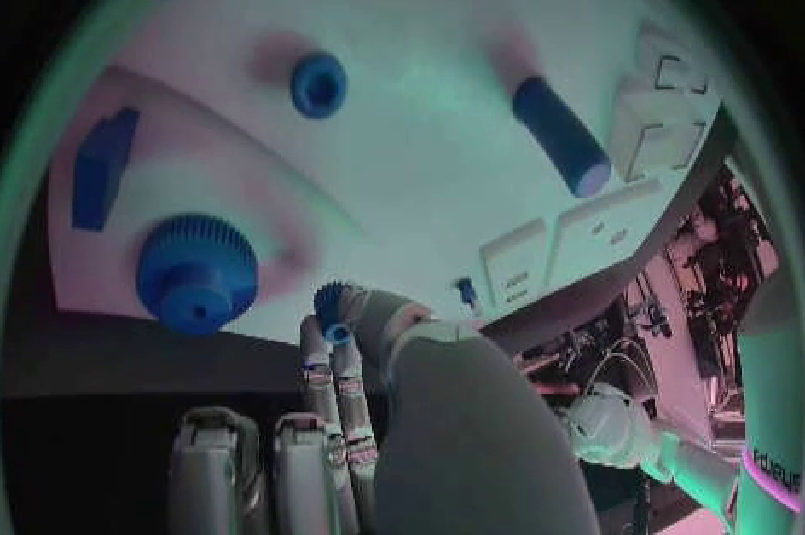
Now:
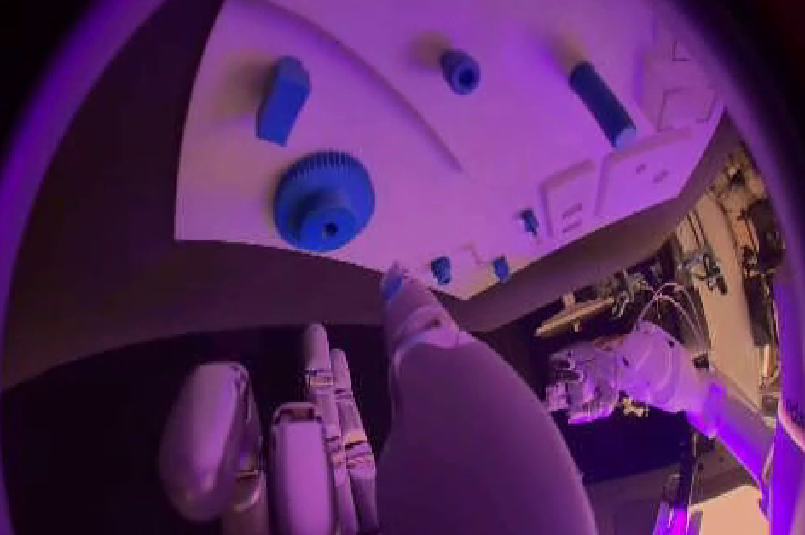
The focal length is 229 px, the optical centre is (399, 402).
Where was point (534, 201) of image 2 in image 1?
[473, 270]
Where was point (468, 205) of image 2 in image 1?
[386, 274]
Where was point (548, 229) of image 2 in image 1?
[490, 299]
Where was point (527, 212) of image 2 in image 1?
[464, 281]
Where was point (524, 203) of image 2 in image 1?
[460, 272]
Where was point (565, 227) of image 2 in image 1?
[509, 296]
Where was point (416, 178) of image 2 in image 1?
[311, 243]
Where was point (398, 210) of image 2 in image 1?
[295, 281]
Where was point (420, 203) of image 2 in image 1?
[322, 273]
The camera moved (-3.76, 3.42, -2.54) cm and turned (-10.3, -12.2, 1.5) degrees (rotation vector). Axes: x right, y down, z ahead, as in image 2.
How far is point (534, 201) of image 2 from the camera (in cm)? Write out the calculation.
Same point in image 1: (473, 270)
Lens distortion: too large to triangulate
Depth ~ 16.1 cm
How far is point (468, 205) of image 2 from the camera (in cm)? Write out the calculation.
Same point in image 1: (386, 274)
Lens distortion: too large to triangulate
Depth ~ 15.7 cm
